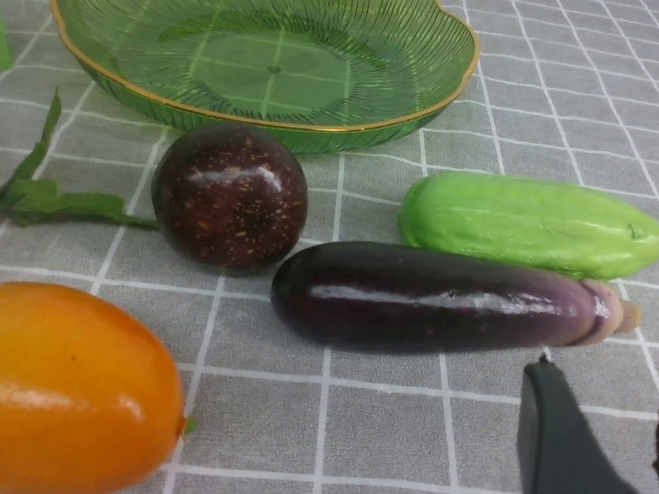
Q1. Point <294, 37> or the eggplant at <426, 298>, which one's closer?
A1. The eggplant at <426, 298>

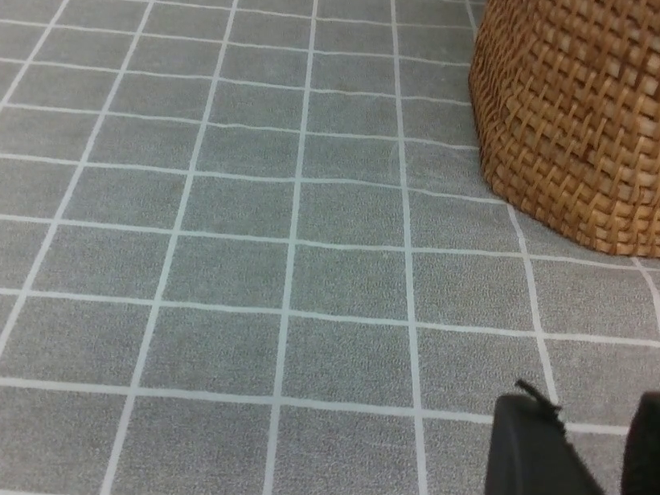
Q2. Point <381, 47> or the basket at <653, 110>, which one's closer?
A2. The basket at <653, 110>

